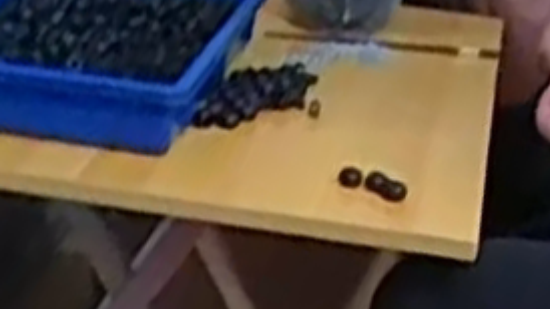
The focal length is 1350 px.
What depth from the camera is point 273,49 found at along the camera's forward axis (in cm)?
134.0

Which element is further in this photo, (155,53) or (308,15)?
(308,15)

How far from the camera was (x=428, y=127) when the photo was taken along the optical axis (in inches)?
50.51

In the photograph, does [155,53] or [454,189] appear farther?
[155,53]

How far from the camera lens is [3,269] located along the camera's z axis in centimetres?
175.0

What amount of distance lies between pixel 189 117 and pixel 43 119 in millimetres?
119

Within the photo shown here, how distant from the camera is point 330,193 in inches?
40.51

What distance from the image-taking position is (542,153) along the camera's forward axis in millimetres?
1134

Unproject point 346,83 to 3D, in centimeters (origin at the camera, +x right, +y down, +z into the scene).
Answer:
(6.8, -6.8, 128.6)

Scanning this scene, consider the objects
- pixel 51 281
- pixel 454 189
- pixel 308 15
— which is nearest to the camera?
pixel 454 189

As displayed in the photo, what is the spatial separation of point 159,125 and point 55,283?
739 millimetres

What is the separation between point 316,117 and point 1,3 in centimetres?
31.1

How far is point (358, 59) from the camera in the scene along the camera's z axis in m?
1.36

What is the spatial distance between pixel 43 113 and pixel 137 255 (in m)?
0.26

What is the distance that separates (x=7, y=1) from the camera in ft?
4.12

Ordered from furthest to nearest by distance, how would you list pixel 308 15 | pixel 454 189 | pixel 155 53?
1. pixel 308 15
2. pixel 155 53
3. pixel 454 189

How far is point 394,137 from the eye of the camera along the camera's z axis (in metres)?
1.20

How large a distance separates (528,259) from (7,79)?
430mm

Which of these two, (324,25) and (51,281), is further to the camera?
(51,281)

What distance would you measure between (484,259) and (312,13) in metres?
0.45

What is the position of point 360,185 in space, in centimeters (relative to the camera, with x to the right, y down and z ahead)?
(6.5, 2.4, 102.7)

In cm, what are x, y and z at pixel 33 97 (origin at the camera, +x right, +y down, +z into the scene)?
(-18.8, -4.5, 106.8)

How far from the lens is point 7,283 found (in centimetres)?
177.1
